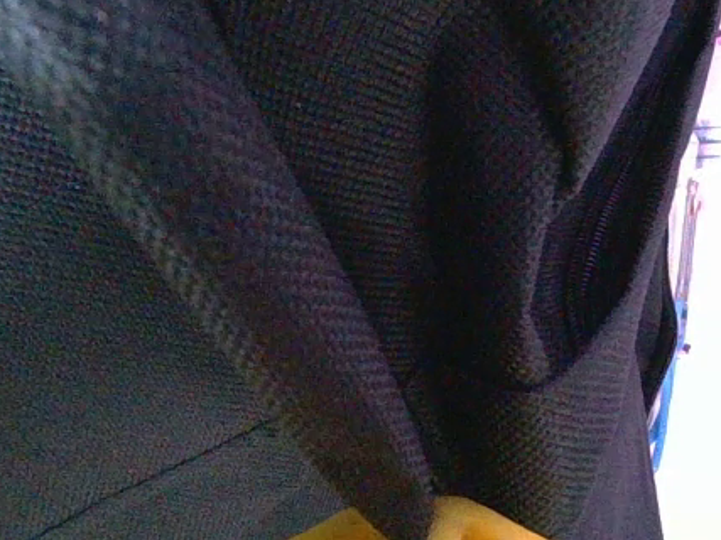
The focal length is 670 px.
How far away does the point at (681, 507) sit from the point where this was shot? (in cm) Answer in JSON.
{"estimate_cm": 67.2}
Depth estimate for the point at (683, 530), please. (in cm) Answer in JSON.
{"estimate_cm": 66.5}
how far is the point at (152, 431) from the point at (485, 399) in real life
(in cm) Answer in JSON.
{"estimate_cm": 5.3}
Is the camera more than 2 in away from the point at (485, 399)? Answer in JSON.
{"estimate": true}
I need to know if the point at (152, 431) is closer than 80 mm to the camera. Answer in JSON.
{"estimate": false}
